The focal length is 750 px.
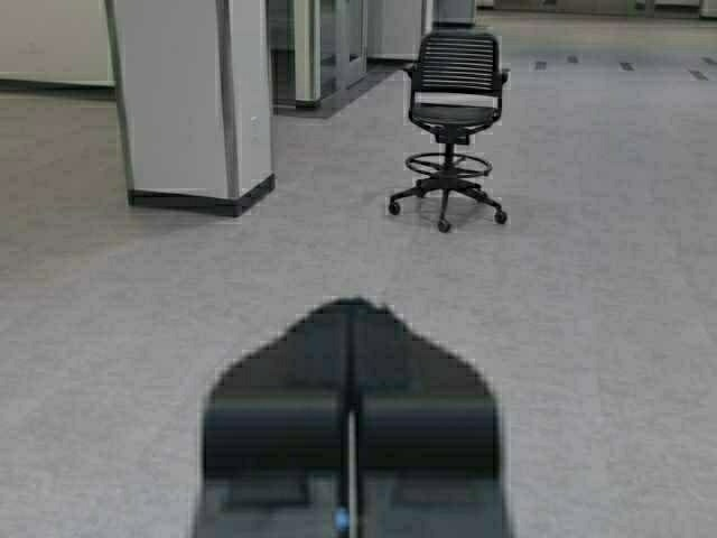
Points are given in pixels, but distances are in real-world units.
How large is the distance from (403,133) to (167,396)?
3.626 metres

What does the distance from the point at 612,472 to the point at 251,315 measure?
1.391 metres

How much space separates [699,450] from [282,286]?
1.630 meters

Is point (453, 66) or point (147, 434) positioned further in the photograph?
point (453, 66)

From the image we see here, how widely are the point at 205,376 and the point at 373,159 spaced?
2706mm

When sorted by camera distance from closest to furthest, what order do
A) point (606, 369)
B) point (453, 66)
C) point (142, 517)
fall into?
point (142, 517)
point (606, 369)
point (453, 66)

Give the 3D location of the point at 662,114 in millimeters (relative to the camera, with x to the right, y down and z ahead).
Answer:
(2572, -1476, 6291)

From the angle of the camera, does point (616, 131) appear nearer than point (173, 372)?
No

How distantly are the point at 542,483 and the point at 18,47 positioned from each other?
6.605m

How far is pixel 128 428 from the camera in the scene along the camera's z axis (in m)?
2.108

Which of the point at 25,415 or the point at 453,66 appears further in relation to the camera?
the point at 453,66

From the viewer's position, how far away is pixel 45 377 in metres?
2.356

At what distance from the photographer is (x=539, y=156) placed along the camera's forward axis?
4.947 meters

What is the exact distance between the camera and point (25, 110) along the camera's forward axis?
6056 millimetres

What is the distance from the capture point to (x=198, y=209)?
3.796 meters

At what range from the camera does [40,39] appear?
6.691 m

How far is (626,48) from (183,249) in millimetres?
8866

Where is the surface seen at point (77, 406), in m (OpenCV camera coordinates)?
(-0.837, 0.350, 2.210)

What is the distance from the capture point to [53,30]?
662.8 centimetres

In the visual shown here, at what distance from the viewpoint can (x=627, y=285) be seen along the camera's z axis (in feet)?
10.078

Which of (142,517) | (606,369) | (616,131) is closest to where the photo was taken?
(142,517)

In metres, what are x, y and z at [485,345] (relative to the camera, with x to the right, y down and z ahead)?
(0.440, 0.198, 2.585)

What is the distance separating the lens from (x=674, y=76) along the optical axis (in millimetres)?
8128
